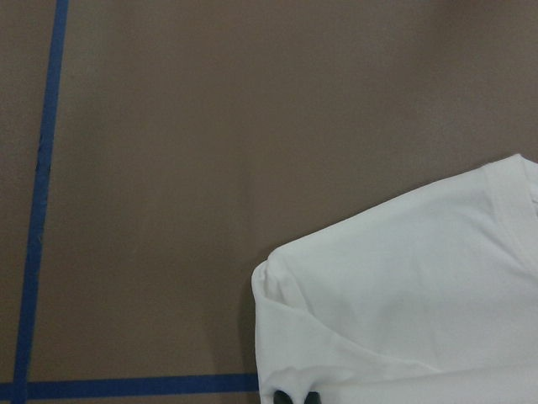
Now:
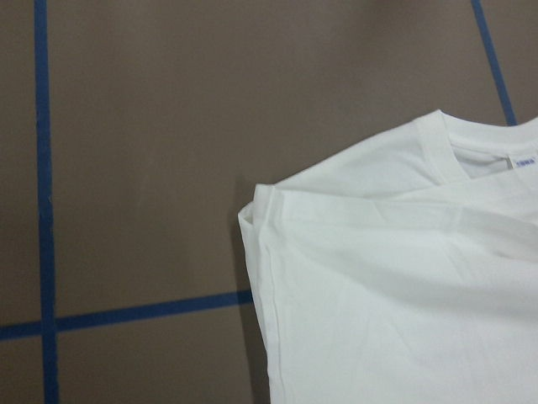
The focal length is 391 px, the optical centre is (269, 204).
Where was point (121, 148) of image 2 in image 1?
[124, 185]
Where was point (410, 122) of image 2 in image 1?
[478, 170]
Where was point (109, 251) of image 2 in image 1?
[96, 306]
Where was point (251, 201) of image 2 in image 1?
[267, 261]
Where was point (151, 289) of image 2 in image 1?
[138, 357]
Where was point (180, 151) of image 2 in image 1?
[189, 191]
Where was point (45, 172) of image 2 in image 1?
[39, 207]
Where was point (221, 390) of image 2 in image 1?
out of view
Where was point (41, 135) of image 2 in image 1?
[40, 166]
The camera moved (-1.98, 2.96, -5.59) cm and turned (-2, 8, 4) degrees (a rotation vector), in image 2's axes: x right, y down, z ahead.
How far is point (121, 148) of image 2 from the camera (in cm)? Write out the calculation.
Match in image 1: (124, 185)
Lens distortion: small
With the camera's turn undone = (124, 185) rotated by (2, -8, -4) degrees = (56, 182)
Shift in x = 56 - 121 = -65 px
Pixels from centre = 56 - 269 = -213 px
Depth = (focal length · move right - pixels from centre · move ahead) / shift = (391 · (-1.98) - (-213) · (-5.59)) / (-65) = (-774.18 - 1190.67) / (-65) = -1964.85 / (-65) = 30.2 cm
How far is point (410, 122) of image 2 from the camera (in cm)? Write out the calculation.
Match in image 1: (478, 170)
Lens distortion: small
With the camera's turn undone = (478, 170) rotated by (2, -8, -4) degrees = (410, 147)
Shift in y = 147 - 122 = 25 px
Pixels from centre = 147 - 204 = -57 px
Depth = (focal length · move down - pixels from centre · move ahead) / shift = (391 · 2.96 - (-57) · (-5.59)) / 25 = (1157.36 - 318.63) / 25 = 838.73 / 25 = 33.5 cm
